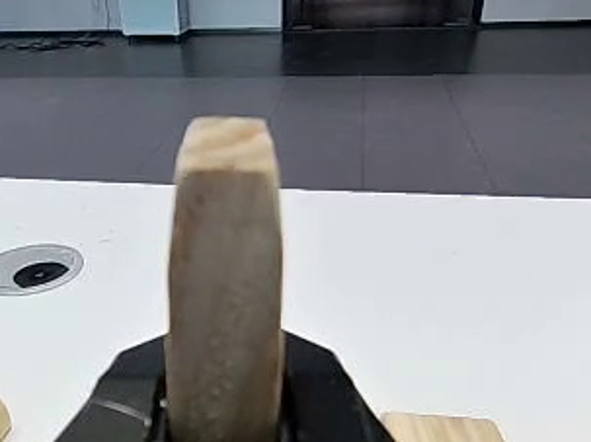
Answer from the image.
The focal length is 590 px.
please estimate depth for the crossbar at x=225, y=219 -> 6.4cm
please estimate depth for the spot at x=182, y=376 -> 6.4cm
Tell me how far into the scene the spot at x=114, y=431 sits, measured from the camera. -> 6.3cm
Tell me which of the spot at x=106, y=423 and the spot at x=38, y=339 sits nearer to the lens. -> the spot at x=106, y=423
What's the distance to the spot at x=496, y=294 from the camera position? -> 30.3cm
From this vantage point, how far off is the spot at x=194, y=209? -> 6.3cm
